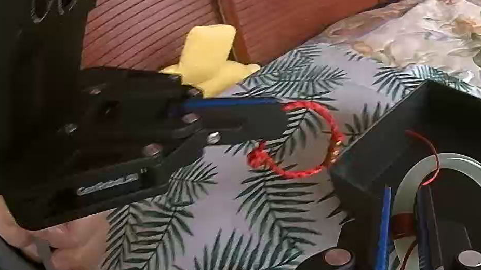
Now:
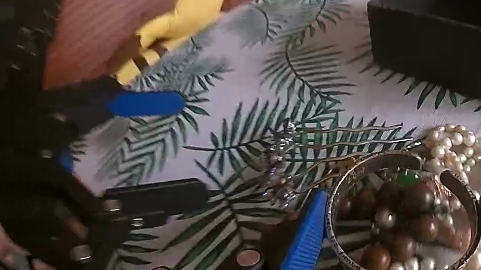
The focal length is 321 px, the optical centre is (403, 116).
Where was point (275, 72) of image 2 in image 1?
[252, 198]
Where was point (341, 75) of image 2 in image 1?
[309, 217]
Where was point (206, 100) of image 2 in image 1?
[191, 216]
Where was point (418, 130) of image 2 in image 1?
out of view
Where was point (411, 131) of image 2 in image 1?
out of view
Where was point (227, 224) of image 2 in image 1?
out of view
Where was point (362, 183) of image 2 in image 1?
out of view
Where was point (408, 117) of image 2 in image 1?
out of view
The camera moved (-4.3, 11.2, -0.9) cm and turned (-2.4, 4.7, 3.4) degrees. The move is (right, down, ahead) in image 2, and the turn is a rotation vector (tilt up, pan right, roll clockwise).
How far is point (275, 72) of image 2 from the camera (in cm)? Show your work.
In image 1: (252, 198)
Lens distortion: too large to triangulate
Estimated depth ≈ 26.4 cm
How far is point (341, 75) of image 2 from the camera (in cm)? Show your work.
In image 1: (309, 217)
Lens distortion: too large to triangulate
Estimated depth ≈ 25.4 cm
